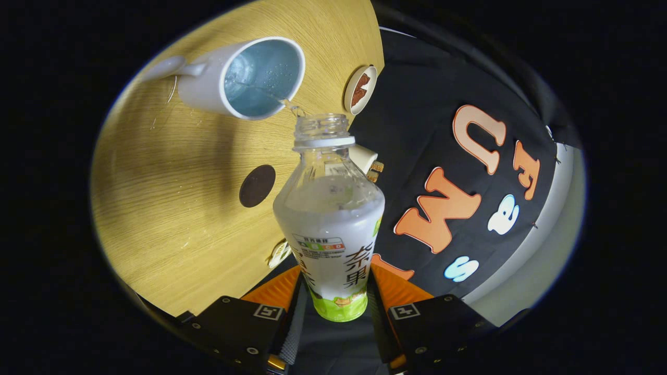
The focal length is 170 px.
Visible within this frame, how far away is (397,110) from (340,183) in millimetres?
700

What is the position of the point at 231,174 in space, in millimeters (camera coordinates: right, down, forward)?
(-201, -43, 273)

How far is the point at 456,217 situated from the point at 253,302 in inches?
30.95

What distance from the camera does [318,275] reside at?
0.323 feet

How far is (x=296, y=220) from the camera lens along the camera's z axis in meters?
0.076

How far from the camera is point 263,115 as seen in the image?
144mm

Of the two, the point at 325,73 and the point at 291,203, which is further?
the point at 325,73

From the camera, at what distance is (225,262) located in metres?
0.363

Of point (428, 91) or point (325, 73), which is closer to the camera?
point (325, 73)

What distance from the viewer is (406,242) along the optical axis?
27.08 inches

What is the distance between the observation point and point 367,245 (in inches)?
3.53

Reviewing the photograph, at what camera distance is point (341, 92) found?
44.0cm

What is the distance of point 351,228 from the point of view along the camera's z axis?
0.076 m

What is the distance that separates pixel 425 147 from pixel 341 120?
65.5 cm

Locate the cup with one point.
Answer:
[245,78]

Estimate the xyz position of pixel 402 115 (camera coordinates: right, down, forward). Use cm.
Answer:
(26.4, -37.6, 60.6)

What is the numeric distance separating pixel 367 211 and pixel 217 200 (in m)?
0.310

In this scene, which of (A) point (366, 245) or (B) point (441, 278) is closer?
(A) point (366, 245)
